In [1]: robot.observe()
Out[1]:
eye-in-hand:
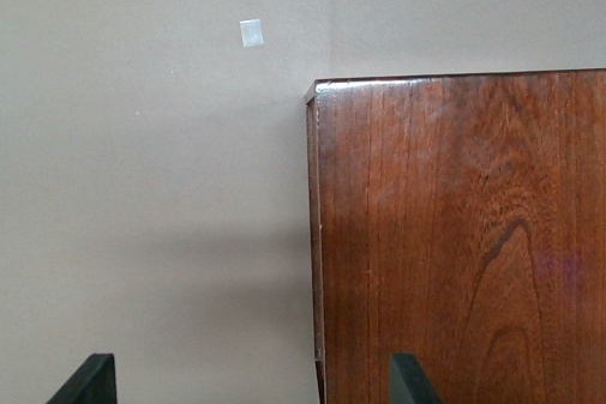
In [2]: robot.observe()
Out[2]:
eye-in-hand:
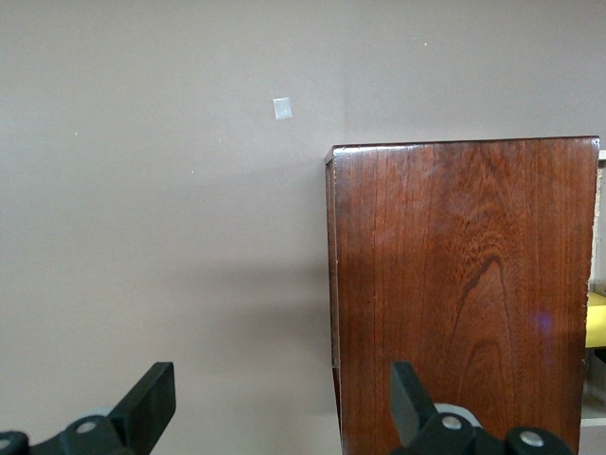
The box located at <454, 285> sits two hundred sixty millimetres from the gripper's fingertips.
